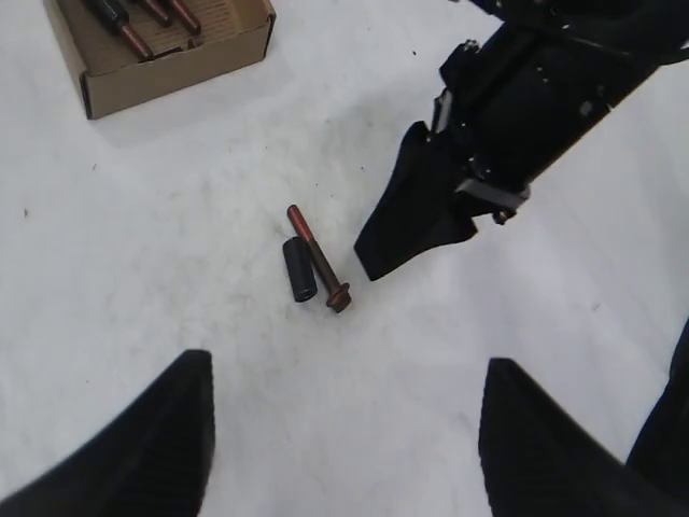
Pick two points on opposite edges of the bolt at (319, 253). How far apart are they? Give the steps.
Real span ≈ 7.3 cm
Opposite edges: (302, 214), (344, 309)
Apparent span = √((344 − 302)² + (309 − 214)²) = 104 px
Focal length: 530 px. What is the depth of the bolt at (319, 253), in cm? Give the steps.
Distance = focal length × real span ÷ apparent span = 530 × 7.3 ÷ 104 = 37.2 cm
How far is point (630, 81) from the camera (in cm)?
21.1
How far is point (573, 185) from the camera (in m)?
0.47
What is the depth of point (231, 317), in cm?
34.5
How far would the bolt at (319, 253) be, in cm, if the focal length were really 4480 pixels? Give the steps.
Distance = focal length × real span ÷ apparent span = 4480 × 7.3 ÷ 104 = 314.5 cm
